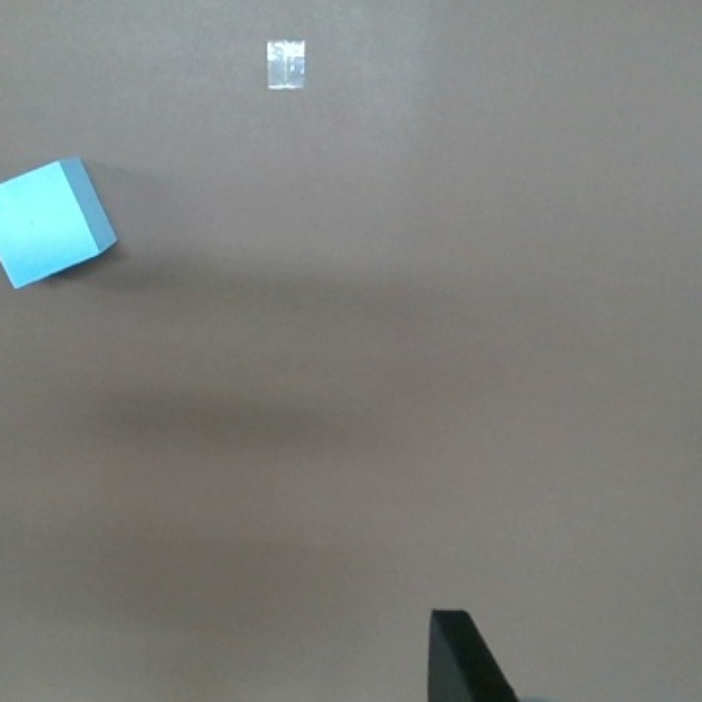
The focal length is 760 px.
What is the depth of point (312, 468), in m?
0.569
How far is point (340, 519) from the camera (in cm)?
58.2
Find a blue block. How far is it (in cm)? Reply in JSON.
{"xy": [45, 223], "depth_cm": 46.1}
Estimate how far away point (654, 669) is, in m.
0.625
